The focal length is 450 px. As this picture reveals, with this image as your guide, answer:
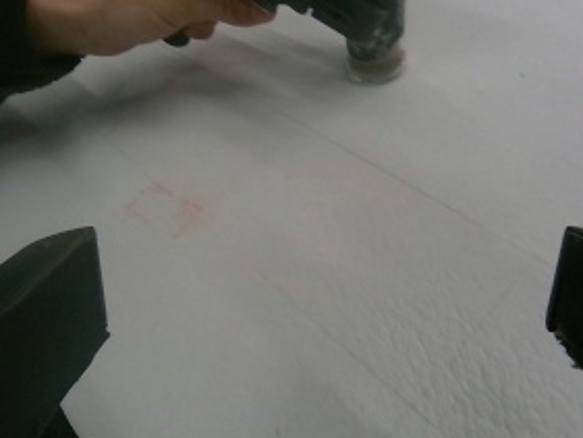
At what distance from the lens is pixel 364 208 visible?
24.5 centimetres

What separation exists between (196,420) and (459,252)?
0.472 feet

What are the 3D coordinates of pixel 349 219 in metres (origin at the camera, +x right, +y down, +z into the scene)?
(0.031, 0.000, 0.242)

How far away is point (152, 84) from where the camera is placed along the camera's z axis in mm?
344

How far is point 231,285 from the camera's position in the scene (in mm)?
229

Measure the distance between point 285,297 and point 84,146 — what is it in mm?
192

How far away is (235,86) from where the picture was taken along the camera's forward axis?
326 mm

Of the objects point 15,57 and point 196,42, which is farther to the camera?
point 196,42

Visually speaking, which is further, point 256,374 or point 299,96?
point 299,96

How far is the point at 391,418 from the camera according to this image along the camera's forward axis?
182mm

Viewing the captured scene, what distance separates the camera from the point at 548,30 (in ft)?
1.009

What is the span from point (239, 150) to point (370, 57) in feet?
0.334

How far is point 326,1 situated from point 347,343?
18.3cm

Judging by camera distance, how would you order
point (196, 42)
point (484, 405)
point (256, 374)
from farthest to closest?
point (196, 42) > point (256, 374) > point (484, 405)

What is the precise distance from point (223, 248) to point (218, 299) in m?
0.031

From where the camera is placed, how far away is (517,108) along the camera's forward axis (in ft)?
0.883

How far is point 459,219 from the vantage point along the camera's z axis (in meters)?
0.231

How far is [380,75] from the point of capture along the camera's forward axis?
296 mm

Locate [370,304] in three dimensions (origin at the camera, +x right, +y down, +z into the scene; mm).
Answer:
(37, 40, 212)

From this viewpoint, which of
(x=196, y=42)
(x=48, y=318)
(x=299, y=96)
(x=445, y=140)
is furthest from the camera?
(x=196, y=42)

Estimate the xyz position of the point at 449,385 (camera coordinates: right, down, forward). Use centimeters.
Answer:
(6.5, 6.8, 18.6)

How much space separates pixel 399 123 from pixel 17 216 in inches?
9.74

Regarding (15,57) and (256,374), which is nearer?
(256,374)
